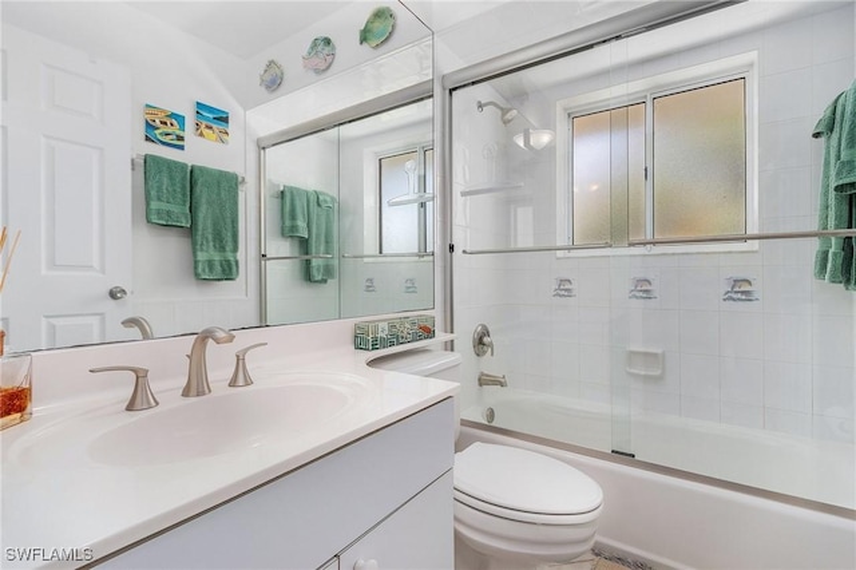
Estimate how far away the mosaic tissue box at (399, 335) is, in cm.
131.9
